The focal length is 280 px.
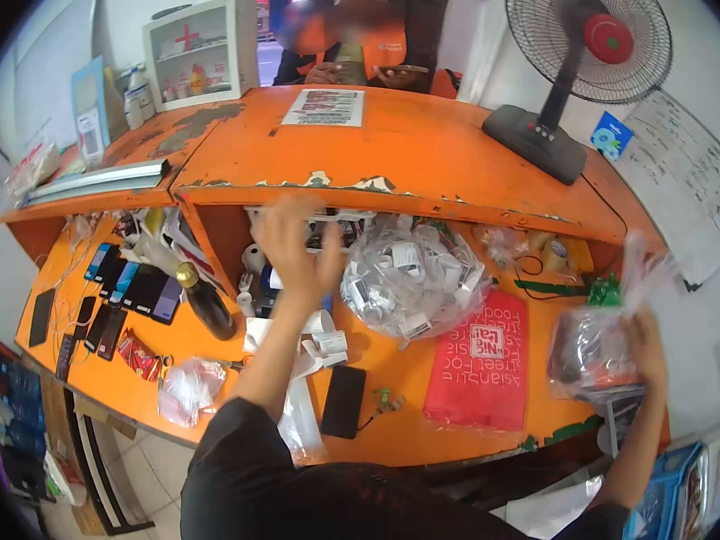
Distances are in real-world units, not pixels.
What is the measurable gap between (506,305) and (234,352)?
72.1 centimetres

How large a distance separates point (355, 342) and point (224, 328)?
0.312m

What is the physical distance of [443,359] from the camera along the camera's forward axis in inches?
23.14

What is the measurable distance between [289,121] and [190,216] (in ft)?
0.817

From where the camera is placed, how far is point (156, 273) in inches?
24.94

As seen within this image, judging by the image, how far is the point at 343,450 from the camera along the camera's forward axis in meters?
0.472

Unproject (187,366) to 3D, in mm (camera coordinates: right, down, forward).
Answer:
(-408, 225, 530)

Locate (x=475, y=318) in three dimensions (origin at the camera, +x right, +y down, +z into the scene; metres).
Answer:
(0.282, 0.118, 0.632)

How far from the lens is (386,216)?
0.647 meters

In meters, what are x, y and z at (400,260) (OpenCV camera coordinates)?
(0.083, -0.020, 0.573)

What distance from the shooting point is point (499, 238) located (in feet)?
2.536

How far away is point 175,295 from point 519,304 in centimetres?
96.6

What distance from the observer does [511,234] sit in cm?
80.1

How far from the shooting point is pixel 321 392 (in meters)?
0.556

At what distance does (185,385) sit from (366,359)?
436mm

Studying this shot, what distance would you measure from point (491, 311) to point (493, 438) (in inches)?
12.72

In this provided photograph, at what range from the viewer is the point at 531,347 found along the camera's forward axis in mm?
615

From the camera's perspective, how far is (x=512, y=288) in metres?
0.743
